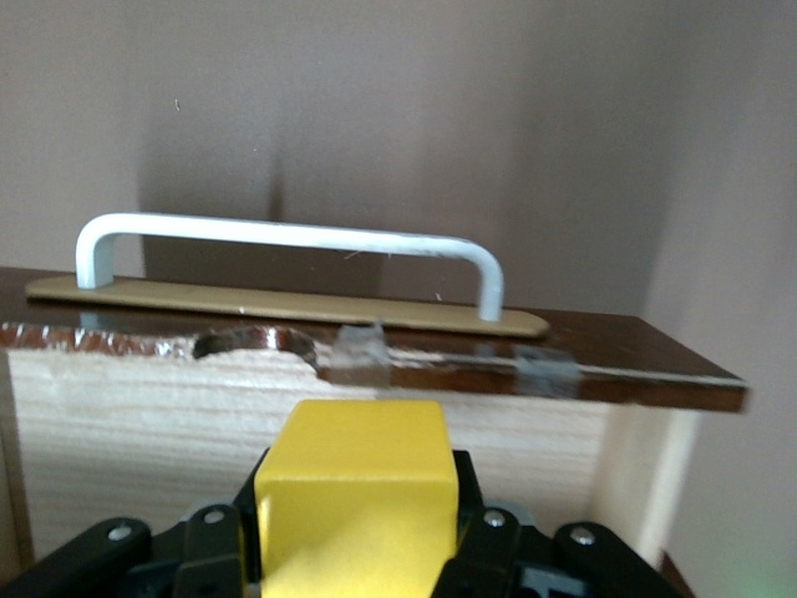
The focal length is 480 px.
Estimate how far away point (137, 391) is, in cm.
23.9
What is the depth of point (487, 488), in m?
0.25
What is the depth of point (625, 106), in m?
0.30
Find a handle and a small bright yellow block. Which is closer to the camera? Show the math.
Handle: pixel (97, 236), depth ≈ 18.7 cm
Small bright yellow block: pixel (355, 482), depth ≈ 11.7 cm
Compare the depths: 11.7 < 18.7
Closer to the camera: small bright yellow block
